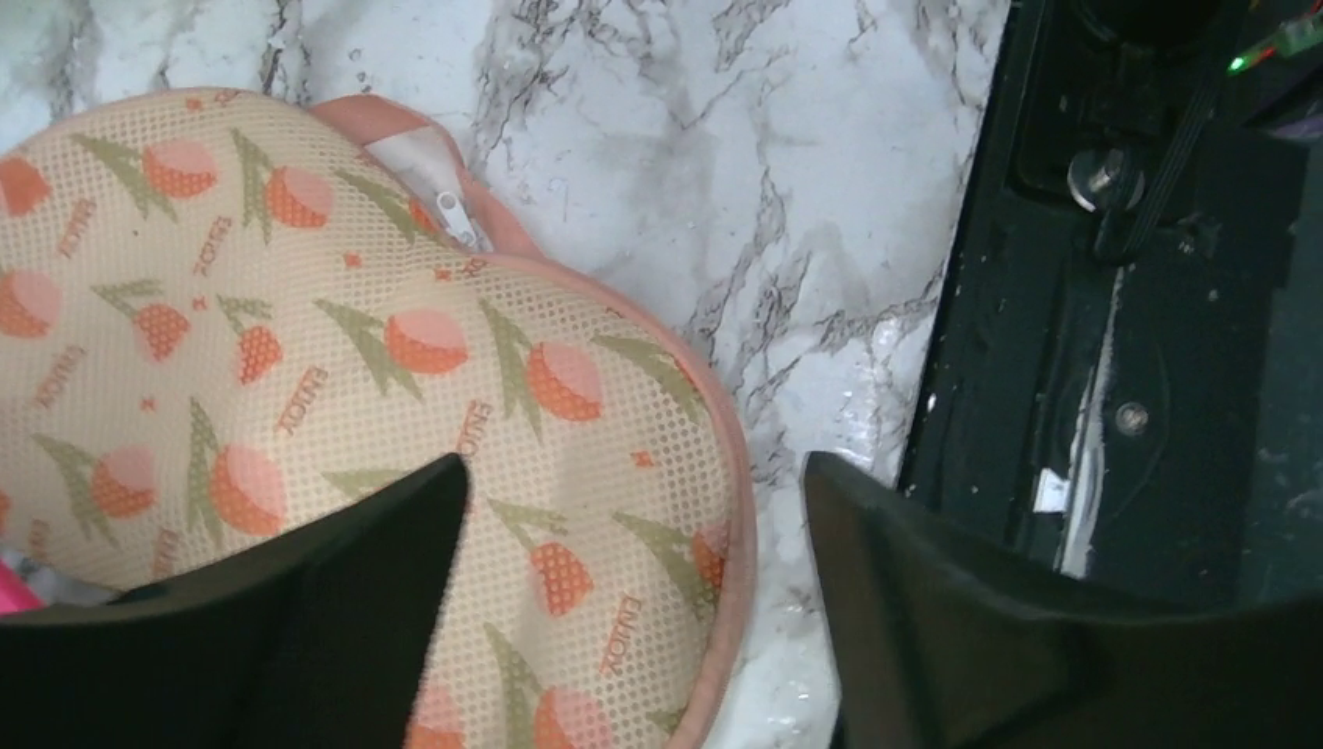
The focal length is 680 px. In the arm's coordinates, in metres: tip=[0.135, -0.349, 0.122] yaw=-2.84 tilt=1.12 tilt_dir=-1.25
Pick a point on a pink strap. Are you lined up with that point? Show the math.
Pink strap: pixel (370, 117)
Where the gripper would land if lowered vertically: (647, 491)
Gap right in the picture ~ -0.117 m
Gap up in the picture ~ 0.157 m
Picture right, in the arm's axes = (cos(yaw), sin(yaw)) = (cos(-2.84), sin(-2.84)) = (-0.955, -0.297)
Picture up, in the arm's axes = (-sin(yaw), cos(yaw)) = (0.297, -0.955)
Move = gap right * picture right + gap up * picture up = -0.117 * (-0.955, -0.297) + 0.157 * (0.297, -0.955) = (0.158, -0.115) m
Target = tip + move = (0.135, -0.349) + (0.158, -0.115) = (0.293, -0.464) m
Distance to move = sqrt(0.158**2 + (-0.115)**2) = 0.195 m
Lined up (within 0.02 m)? 0.195 >= 0.02, so no
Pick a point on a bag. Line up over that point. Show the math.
Bag: pixel (269, 344)
Where the gripper would land if lowered vertically: (647, 491)
Gap right in the picture ~ -0.121 m
Gap up in the picture ~ 0.046 m
Picture right, in the arm's axes = (cos(yaw), sin(yaw)) = (cos(-2.84), sin(-2.84)) = (-0.955, -0.297)
Picture up, in the arm's axes = (-sin(yaw), cos(yaw)) = (0.297, -0.955)
Move = gap right * picture right + gap up * picture up = -0.121 * (-0.955, -0.297) + 0.046 * (0.297, -0.955) = (0.129, -0.008) m
Target = tip + move = (0.135, -0.349) + (0.129, -0.008) = (0.264, -0.357) m
Distance to move = sqrt(0.129**2 + (-0.008)**2) = 0.129 m
Lined up before the move (within 0.02 m)? 0.129 >= 0.02, so no
